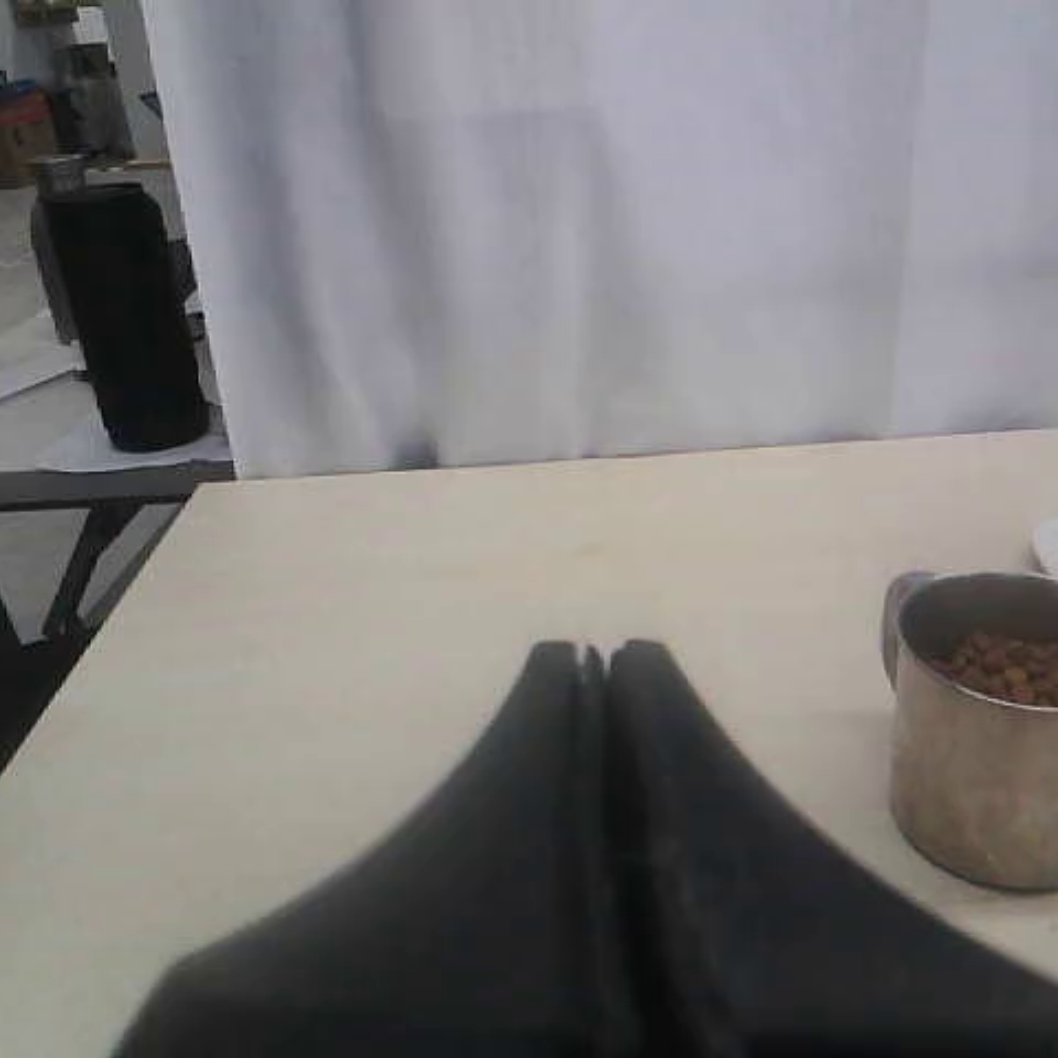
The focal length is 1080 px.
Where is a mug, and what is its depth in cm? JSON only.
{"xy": [1015, 752], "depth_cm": 33.8}
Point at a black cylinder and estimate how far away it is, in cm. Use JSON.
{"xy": [122, 318], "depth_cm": 74.4}
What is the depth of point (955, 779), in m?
0.355
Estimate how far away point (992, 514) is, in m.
0.606
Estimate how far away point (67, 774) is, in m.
0.454
